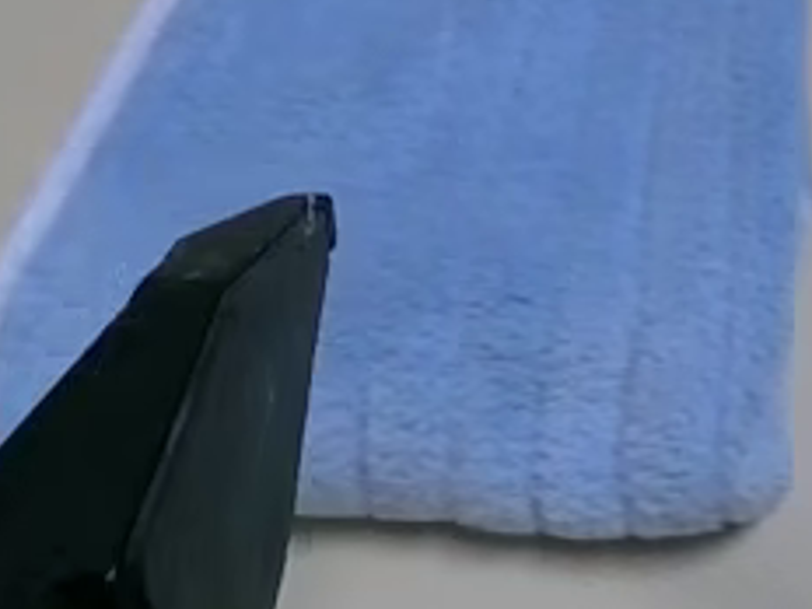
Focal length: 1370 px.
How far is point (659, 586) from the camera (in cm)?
19.0
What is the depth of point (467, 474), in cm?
19.1
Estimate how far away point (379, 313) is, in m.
0.21
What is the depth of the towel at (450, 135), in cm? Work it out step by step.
Actual size ≈ 12.8 cm
Endpoints: (84, 107), (810, 164)
Size in pixels = √((810 - 84)² + (164 - 107)²) = 728 px
Distance = focal length × actual size / size in pixels = 1370 × 12.8 / 728 = 24.1 cm
